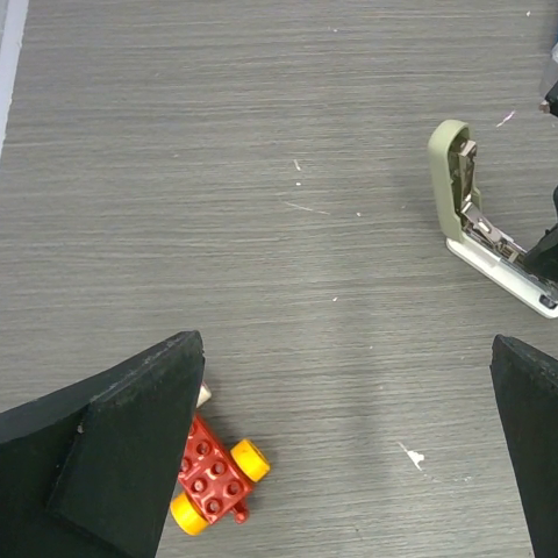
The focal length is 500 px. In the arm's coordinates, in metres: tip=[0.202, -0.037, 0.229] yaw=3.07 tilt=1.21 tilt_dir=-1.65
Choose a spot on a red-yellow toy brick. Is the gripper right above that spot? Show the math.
Red-yellow toy brick: pixel (213, 474)
Going straight down, the gripper lands at: (338, 407)
Offset right in the picture: about -0.077 m
Offset up in the picture: about -0.044 m
Picture right, in the arm's axes = (cos(yaw), sin(yaw)) = (cos(3.07), sin(3.07)) = (-0.997, 0.072)
Picture up, in the arm's axes = (-sin(yaw), cos(yaw)) = (-0.072, -0.997)
Move = offset right * picture right + offset up * picture up = -0.077 * (-0.997, 0.072) + (-0.044) * (-0.072, -0.997) = (0.080, 0.038) m
Goal = tip + move = (0.202, -0.037) + (0.080, 0.038) = (0.282, 0.001) m
Distance to move = sqrt(0.080^2 + 0.038^2) = 0.089 m
Lined up (within 0.02 m)? 0.089 >= 0.02, so no
